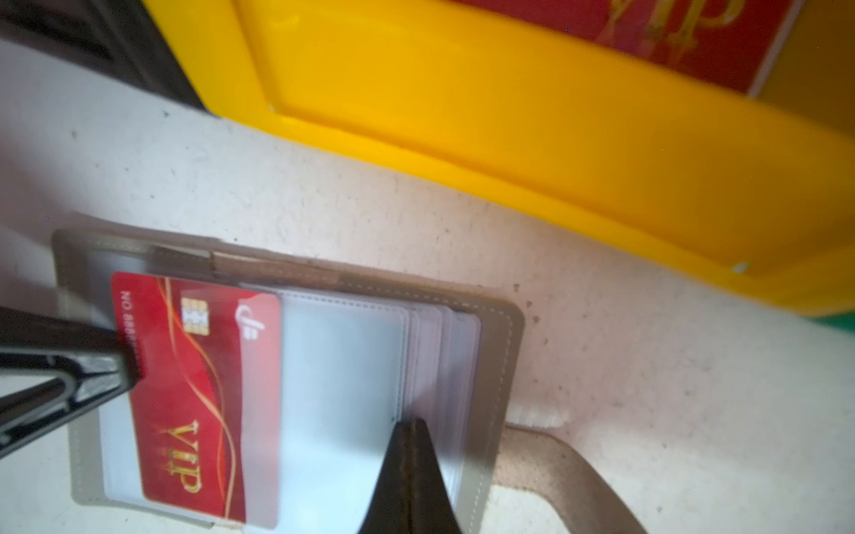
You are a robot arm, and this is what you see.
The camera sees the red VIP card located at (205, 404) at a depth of 10 centimeters.
